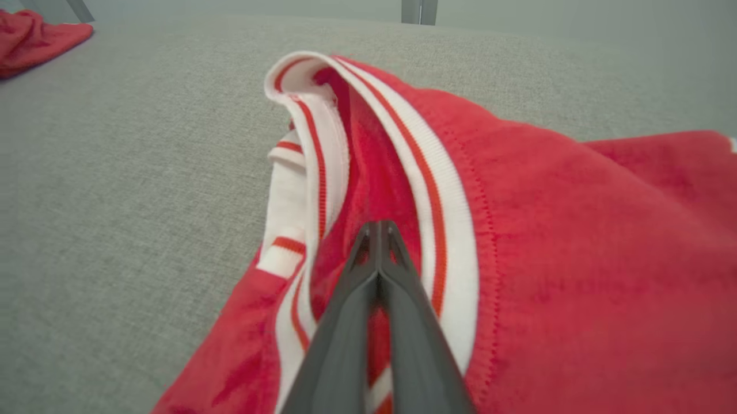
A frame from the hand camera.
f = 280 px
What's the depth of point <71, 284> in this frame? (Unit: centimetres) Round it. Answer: 12
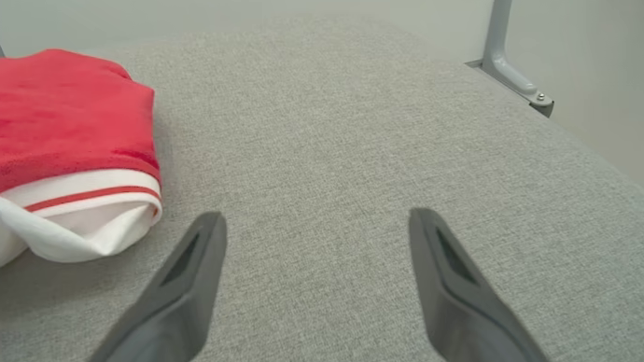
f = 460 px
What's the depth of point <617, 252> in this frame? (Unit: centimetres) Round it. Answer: 25
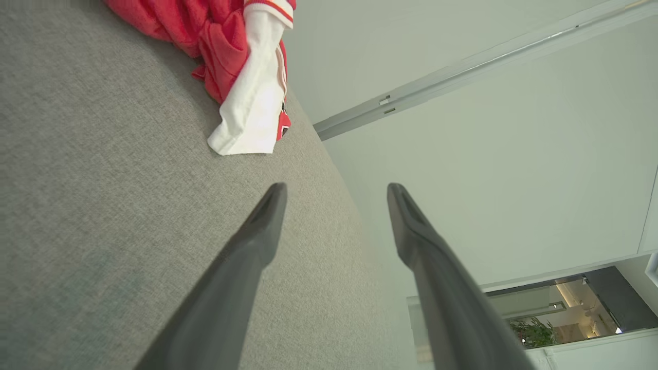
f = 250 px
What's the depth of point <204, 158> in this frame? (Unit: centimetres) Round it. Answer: 20
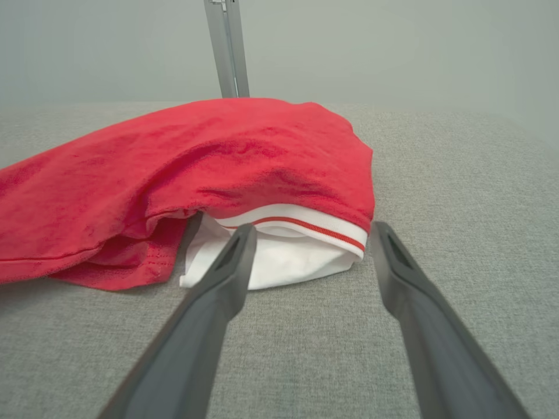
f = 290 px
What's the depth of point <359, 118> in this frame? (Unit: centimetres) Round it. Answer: 37
